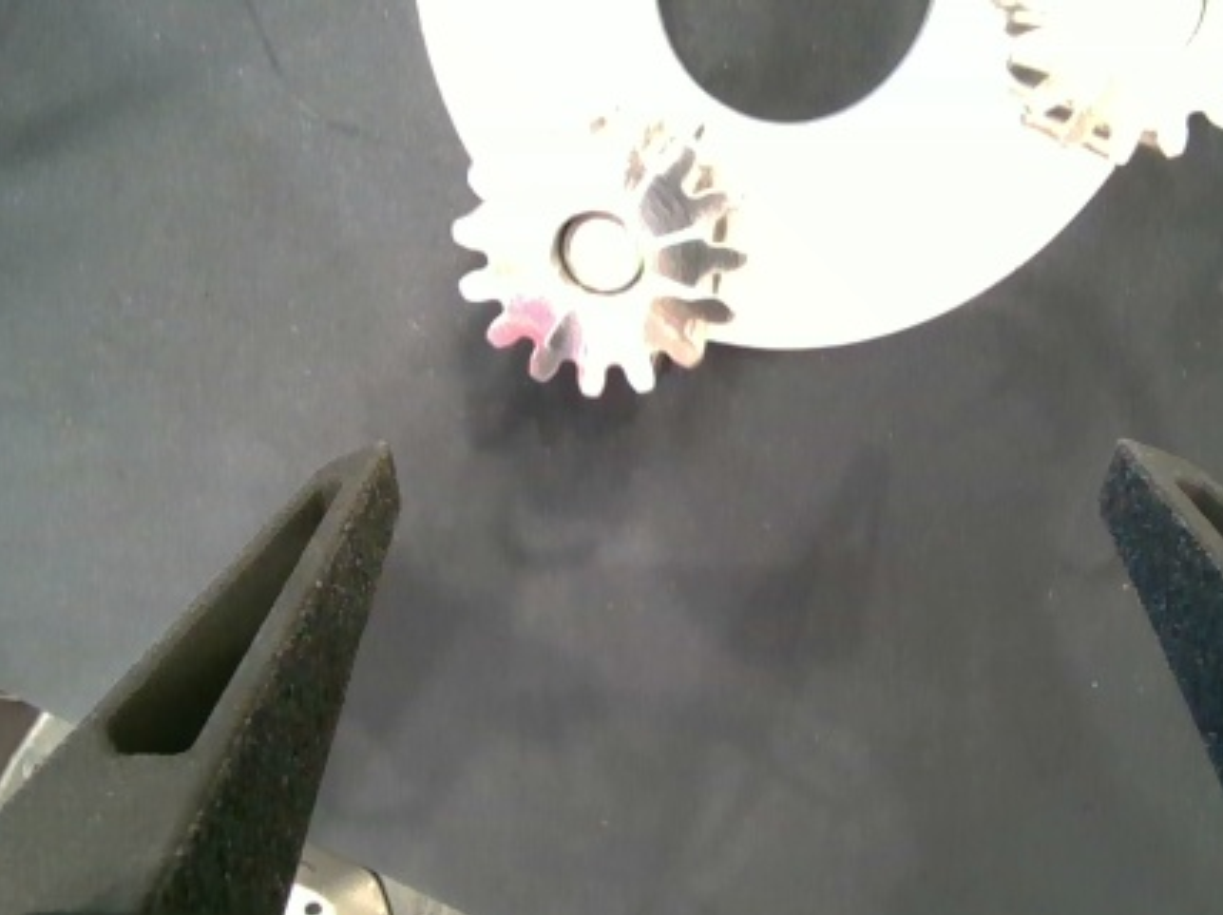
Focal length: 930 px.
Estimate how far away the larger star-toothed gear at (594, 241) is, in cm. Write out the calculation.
Actual size ≈ 4.3 cm
Endpoints: (561, 141), (643, 388)
Apparent size = sqrt((643 - 561)^2 + (388 - 141)^2) = 260 px
Distance = focal length * actual size / apparent size = 930 * 4.3 / 260 = 15.4 cm
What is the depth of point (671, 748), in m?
0.26
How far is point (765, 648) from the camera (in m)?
0.24
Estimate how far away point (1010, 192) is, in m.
0.17
